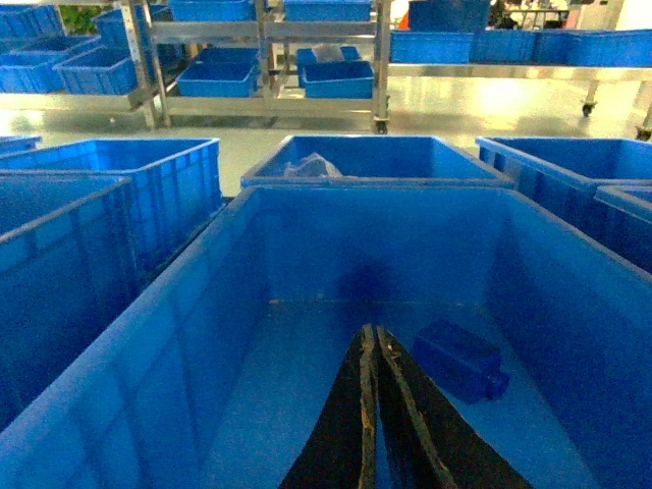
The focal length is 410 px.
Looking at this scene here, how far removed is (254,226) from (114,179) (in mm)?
225

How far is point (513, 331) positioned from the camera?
0.448 m

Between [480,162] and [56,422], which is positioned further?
[480,162]

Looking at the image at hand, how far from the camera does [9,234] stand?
1.109 ft

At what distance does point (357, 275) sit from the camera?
1.731ft

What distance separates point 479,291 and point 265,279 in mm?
272

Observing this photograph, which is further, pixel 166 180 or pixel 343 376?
pixel 166 180

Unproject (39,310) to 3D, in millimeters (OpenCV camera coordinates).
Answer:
(-271, 50, 373)

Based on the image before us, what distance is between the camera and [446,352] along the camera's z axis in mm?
378

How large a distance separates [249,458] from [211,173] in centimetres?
71.1

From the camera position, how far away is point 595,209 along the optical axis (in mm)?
491

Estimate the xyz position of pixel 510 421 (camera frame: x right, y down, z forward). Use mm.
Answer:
(153, 146, 361)

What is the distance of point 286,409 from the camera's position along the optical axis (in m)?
0.376

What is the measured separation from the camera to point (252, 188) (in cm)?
48.2

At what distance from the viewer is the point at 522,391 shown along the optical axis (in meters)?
0.392

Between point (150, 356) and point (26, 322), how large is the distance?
0.699 feet

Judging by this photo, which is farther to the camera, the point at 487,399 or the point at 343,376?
the point at 487,399

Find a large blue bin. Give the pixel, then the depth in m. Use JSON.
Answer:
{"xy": [184, 347], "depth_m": 0.277}
